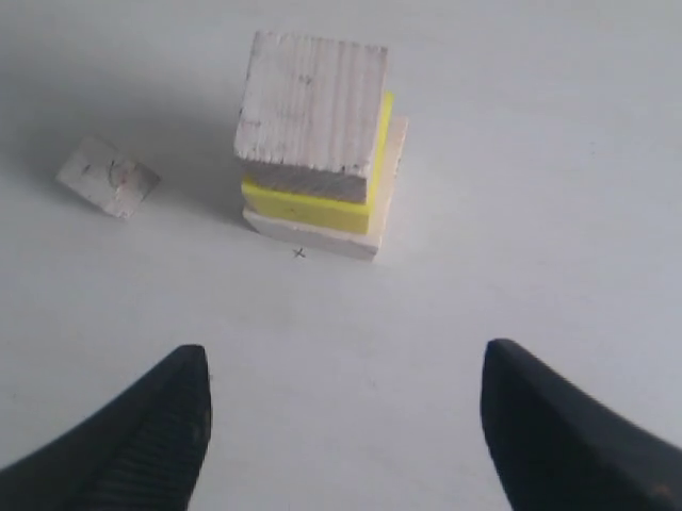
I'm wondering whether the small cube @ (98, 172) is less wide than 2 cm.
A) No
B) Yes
A
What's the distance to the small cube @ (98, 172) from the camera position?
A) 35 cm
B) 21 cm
A
